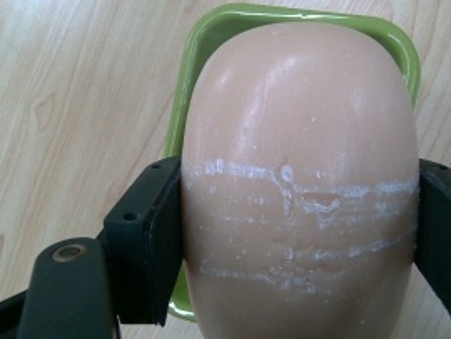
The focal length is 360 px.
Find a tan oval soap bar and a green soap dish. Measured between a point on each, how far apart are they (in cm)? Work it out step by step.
Tan oval soap bar: pixel (299, 164), depth ~ 6.7 cm
Green soap dish: pixel (229, 20), depth ~ 14.7 cm
Offset in the image plane ~ 6.4 cm
Depth offset = 14.7 - 6.7 = 8.0 cm
Straight-line distance = sqrt(offset in the image plane**2 + depth offset**2) = sqrt(6.4**2 + 8.0**2) = 10.2 cm
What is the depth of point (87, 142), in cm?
19.6
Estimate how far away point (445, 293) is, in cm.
7.6
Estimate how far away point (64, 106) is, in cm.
19.9
